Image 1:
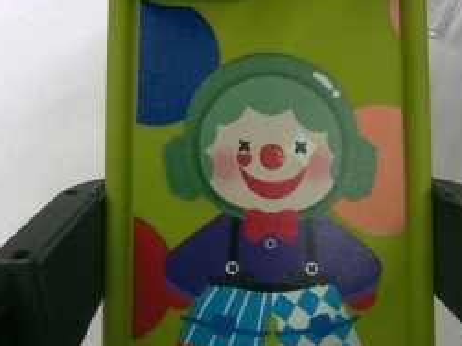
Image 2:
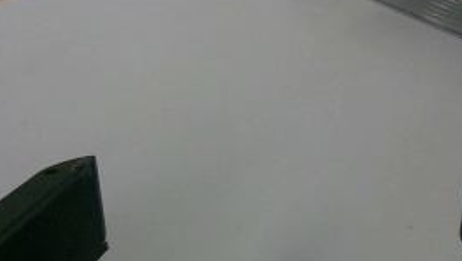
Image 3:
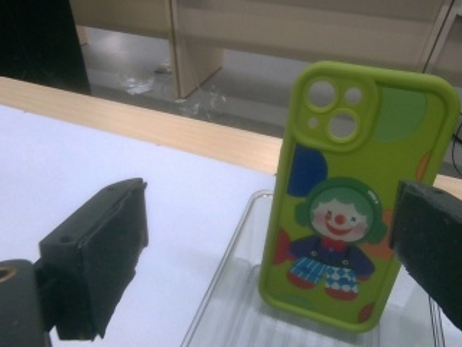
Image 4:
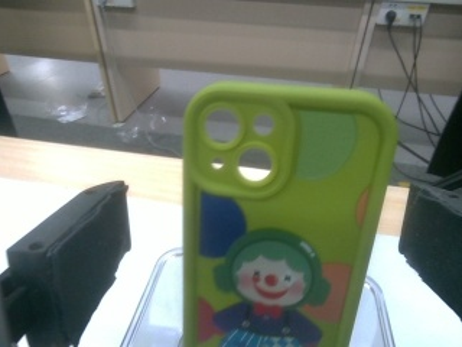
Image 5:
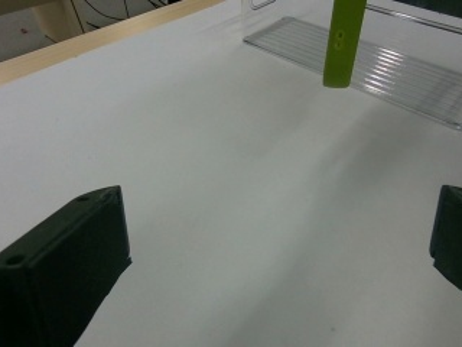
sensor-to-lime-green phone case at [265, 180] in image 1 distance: 0.084 m
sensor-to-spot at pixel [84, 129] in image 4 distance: 1.665 m
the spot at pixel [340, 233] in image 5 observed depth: 0.195 m
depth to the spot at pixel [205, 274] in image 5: 0.181 m
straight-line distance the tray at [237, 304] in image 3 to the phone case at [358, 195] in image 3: 0.113 m
